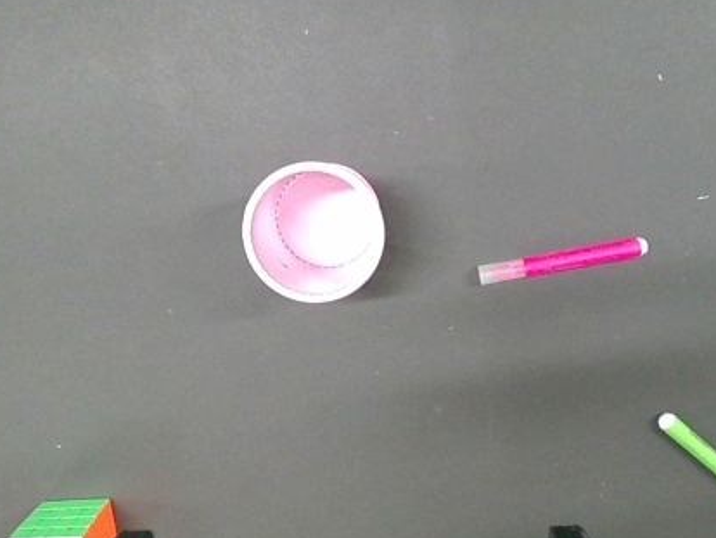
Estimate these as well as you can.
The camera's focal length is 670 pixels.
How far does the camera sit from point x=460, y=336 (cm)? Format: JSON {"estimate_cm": 54.2}
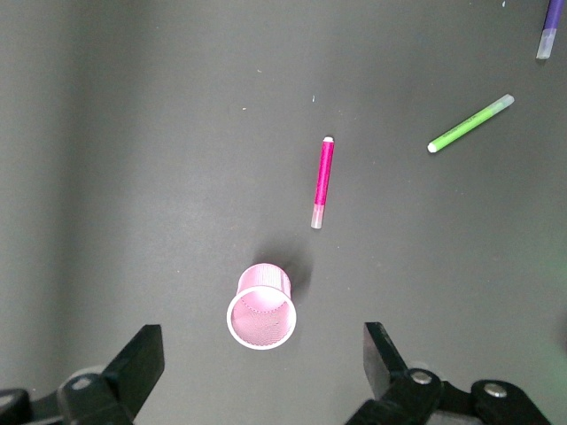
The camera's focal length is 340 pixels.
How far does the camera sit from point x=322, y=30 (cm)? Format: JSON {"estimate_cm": 46.8}
